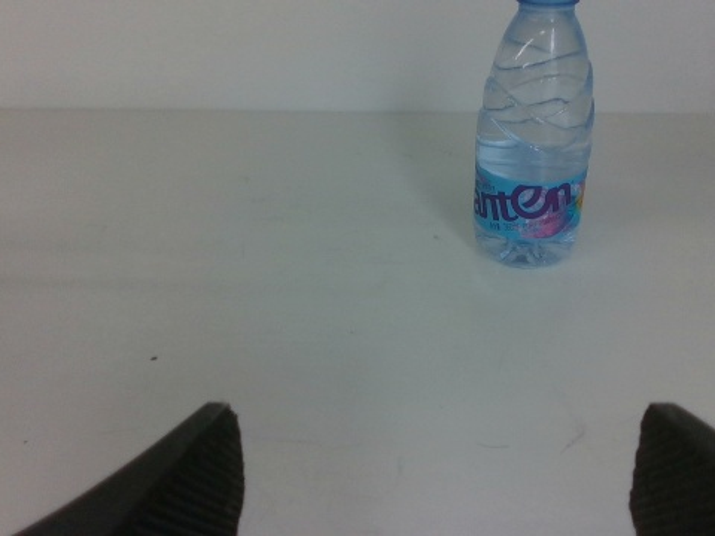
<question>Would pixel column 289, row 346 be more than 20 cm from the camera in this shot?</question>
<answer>Yes</answer>
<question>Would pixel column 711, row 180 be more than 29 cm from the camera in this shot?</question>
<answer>Yes</answer>
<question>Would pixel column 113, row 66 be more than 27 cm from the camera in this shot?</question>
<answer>Yes</answer>
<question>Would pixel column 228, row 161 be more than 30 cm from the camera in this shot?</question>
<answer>Yes</answer>
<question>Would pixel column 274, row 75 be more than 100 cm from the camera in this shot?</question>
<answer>No</answer>
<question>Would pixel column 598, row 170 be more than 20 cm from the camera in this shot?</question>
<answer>Yes</answer>
